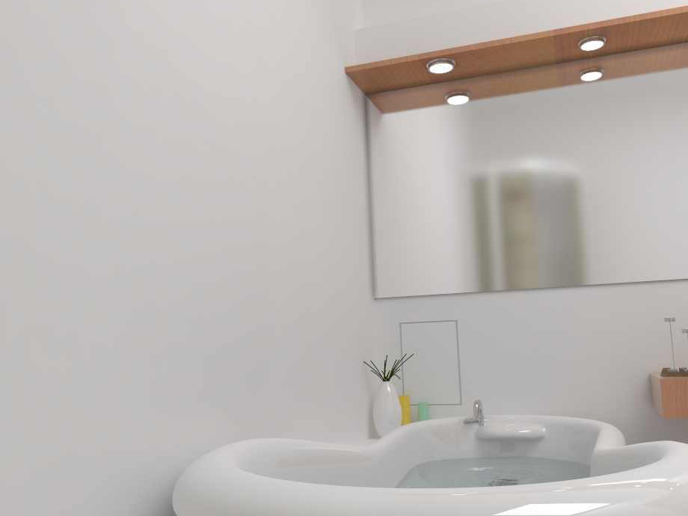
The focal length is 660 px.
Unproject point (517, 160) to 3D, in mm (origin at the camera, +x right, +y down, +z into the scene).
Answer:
(692, -388, 2629)

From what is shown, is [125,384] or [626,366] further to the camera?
[626,366]

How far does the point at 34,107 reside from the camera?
1096mm

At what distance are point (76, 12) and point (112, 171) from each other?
29cm

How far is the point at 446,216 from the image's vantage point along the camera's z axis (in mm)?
2702

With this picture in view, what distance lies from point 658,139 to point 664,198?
0.23 metres

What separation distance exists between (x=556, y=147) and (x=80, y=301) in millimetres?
1987

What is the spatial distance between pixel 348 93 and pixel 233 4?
925 mm

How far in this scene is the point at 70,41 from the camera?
1.19 m

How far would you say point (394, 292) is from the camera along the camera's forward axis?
2.74 metres

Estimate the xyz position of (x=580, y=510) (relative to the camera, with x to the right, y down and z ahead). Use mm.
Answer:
(295, 314, 816)

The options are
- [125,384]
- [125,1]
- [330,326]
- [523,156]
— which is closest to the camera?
[125,384]

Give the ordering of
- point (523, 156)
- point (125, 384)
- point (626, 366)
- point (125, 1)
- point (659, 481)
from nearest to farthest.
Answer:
point (659, 481)
point (125, 384)
point (125, 1)
point (626, 366)
point (523, 156)

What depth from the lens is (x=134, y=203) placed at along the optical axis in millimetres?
1321

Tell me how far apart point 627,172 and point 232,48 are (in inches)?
61.5

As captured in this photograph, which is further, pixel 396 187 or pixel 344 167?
pixel 396 187

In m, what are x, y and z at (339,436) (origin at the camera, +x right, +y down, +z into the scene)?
(-0.02, 0.61, 2.27)

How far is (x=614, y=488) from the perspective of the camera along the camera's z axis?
2.83 ft

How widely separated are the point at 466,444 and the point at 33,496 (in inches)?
66.8

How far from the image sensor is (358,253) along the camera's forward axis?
2622 mm

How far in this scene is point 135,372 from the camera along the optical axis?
128 centimetres

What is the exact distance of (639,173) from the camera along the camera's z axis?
8.10 ft

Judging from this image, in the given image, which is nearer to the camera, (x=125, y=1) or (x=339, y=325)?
(x=125, y=1)
